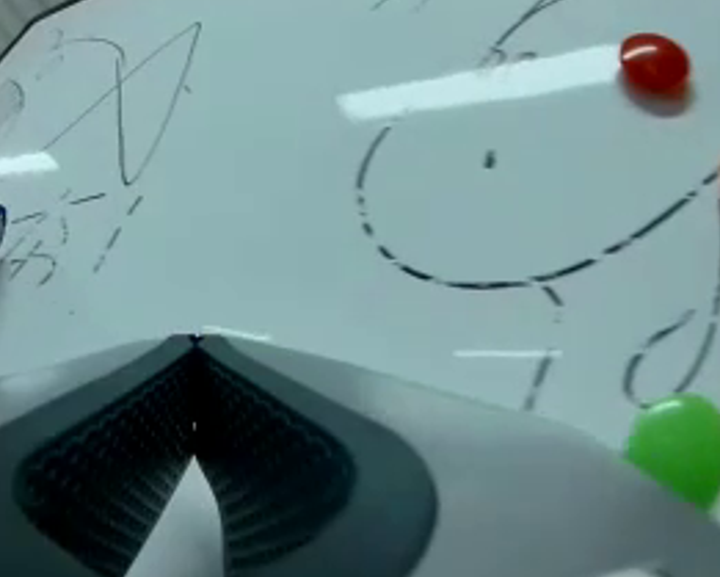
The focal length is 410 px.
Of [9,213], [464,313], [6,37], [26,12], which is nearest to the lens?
[464,313]

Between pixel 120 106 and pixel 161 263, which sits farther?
pixel 120 106

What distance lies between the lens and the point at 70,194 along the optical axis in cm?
20.1

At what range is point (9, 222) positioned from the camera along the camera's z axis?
0.674 feet

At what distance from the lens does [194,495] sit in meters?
0.141

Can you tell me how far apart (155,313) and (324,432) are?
108mm

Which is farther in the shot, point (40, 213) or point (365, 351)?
point (40, 213)

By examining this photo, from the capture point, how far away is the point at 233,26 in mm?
235

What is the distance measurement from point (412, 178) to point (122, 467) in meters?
0.131

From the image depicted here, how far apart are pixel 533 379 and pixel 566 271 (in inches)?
1.32

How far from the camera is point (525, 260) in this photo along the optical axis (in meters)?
0.139

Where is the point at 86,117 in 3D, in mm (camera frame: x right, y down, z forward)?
(-190, -113, 234)

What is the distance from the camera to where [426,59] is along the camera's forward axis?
0.181 metres

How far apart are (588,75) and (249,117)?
0.155 m

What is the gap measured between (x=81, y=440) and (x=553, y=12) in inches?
9.28

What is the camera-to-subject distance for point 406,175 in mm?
160

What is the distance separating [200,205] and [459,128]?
11.6cm

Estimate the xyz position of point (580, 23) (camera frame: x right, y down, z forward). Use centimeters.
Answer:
(10.9, -10.7, 16.7)

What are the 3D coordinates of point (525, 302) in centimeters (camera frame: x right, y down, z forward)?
(4.9, 0.6, 13.5)

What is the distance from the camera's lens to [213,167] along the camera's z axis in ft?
0.606

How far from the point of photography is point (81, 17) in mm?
338

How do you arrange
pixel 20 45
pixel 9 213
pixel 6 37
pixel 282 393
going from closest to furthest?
1. pixel 282 393
2. pixel 9 213
3. pixel 20 45
4. pixel 6 37

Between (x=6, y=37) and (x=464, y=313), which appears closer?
(x=464, y=313)
